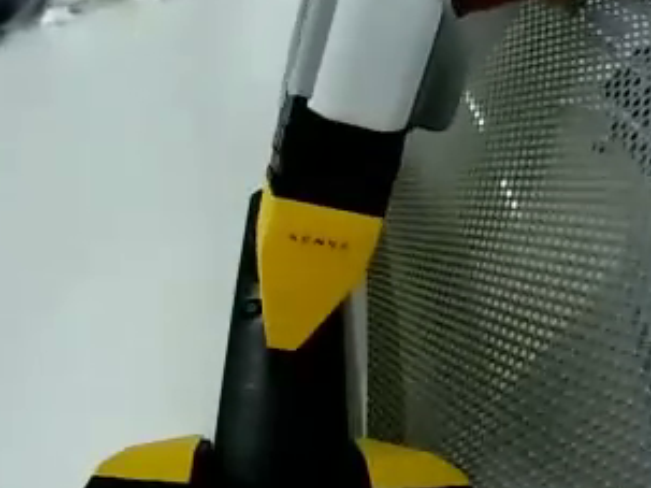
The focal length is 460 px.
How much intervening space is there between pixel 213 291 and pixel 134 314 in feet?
0.105

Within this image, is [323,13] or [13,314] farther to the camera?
[13,314]

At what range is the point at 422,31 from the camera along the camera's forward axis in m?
0.074

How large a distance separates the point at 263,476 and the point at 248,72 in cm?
28.8

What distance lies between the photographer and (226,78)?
307mm

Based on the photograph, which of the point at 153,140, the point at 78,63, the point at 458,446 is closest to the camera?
the point at 458,446

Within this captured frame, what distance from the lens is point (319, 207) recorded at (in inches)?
3.69

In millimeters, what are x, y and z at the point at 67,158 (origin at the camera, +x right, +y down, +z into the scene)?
(-148, -48, 229)

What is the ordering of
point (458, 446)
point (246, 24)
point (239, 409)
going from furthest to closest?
point (246, 24) > point (458, 446) > point (239, 409)

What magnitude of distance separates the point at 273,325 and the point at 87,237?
0.123 m

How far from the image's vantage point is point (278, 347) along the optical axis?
0.372 ft

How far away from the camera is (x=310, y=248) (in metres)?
0.098

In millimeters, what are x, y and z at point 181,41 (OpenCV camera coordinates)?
(-128, -181, 365)

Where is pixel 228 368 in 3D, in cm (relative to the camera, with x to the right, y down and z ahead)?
(-2.7, 3.6, 12.4)

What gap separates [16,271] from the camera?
16.6 centimetres

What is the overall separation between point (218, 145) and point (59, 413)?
16.6 centimetres

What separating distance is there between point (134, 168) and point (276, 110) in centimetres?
9.7

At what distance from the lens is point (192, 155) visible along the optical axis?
0.767 ft

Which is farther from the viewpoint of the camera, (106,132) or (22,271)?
(106,132)

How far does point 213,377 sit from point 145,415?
27 millimetres

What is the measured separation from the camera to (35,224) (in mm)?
188

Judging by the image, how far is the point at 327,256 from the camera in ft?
0.328

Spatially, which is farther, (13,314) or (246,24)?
(246,24)
